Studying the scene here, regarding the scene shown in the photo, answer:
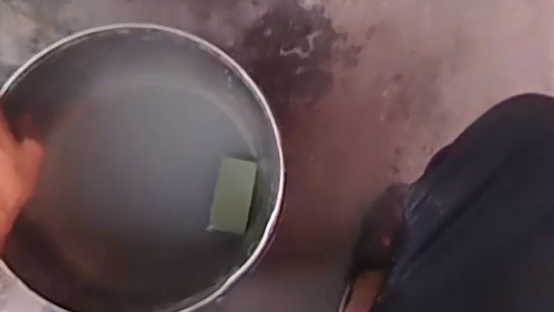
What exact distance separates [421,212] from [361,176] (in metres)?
0.355

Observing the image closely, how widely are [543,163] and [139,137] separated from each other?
0.484 metres

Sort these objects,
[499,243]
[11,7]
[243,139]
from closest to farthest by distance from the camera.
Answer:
[499,243]
[243,139]
[11,7]

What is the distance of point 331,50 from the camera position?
3.114 feet

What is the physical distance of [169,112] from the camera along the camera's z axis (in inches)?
27.64

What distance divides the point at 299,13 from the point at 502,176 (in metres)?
0.510

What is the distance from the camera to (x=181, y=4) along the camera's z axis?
90.0 centimetres

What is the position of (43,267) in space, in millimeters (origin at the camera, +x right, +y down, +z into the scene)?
(-253, 121, 579)

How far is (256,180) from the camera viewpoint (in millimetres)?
714

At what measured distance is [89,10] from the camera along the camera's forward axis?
2.954 ft

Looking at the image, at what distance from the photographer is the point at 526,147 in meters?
0.561

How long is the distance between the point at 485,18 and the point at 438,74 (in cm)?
12.7

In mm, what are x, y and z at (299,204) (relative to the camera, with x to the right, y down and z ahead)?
(38, 85, 925)

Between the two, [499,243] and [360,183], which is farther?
[360,183]

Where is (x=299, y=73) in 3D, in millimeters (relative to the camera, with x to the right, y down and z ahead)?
(40, -146, 943)

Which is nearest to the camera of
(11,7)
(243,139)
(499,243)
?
(499,243)

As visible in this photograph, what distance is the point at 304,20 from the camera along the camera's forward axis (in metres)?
0.947

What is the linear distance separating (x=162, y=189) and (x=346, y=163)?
0.354 m

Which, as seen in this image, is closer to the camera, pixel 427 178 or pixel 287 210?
pixel 427 178

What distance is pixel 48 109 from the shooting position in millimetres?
662

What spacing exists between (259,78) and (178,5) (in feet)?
0.601

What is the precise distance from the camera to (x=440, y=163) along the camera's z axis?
0.579 m

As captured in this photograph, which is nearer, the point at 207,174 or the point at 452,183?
the point at 452,183
